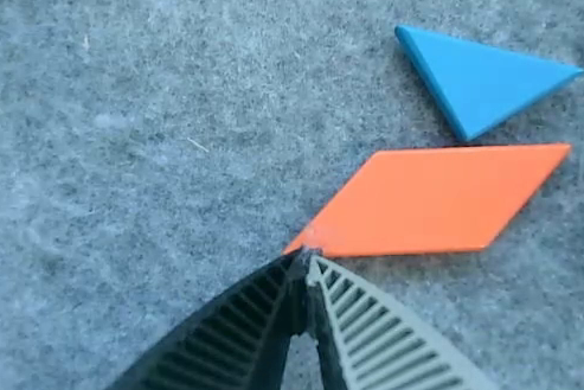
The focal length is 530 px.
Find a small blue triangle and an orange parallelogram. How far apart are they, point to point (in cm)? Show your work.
Small blue triangle: at (482, 84), depth: about 13.0 cm
Orange parallelogram: at (414, 202), depth: about 12.7 cm
Offset across the image: about 3.3 cm
Depth offset = 13.0 - 12.7 = 0.3 cm
Distance = sqrt(offset across the image^2 + depth offset^2) = sqrt(3.3^2 + 0.3^2) = 3.3 cm
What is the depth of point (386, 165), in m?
0.128
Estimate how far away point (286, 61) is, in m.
0.140
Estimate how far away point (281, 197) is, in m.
0.137
